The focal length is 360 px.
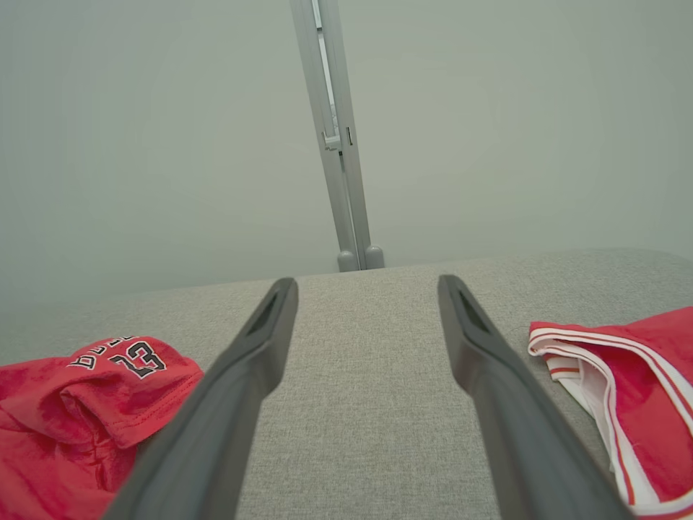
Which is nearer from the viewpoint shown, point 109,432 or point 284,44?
point 109,432

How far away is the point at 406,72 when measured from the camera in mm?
624

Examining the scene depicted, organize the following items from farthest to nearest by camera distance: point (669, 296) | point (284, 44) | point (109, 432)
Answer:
point (284, 44) > point (669, 296) > point (109, 432)

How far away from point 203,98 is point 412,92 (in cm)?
38.2

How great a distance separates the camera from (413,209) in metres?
0.736

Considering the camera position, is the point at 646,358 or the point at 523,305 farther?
the point at 523,305

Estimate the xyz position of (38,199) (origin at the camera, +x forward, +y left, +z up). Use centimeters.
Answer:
(75.5, 65.8, 12.9)

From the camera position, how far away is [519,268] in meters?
0.400

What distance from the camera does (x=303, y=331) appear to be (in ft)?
1.147

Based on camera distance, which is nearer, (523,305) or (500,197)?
(523,305)

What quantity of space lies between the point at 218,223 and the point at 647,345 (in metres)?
0.728

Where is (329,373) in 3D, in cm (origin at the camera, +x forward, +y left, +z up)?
(29.3, 1.3, -9.3)

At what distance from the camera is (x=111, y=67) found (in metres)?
0.637

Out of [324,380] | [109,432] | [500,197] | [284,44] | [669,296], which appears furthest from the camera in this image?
[500,197]

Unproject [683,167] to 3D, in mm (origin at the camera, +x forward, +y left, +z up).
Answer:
(658, -658, 180)

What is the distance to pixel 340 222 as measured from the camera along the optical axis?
75.5 cm

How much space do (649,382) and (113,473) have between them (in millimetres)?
351

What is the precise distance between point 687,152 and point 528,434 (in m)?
0.886

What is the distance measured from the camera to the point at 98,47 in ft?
2.041

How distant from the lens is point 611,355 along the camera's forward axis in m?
0.240

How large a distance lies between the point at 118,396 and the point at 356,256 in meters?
0.588

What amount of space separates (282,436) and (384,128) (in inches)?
22.60

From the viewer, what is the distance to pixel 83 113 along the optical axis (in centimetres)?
67.3
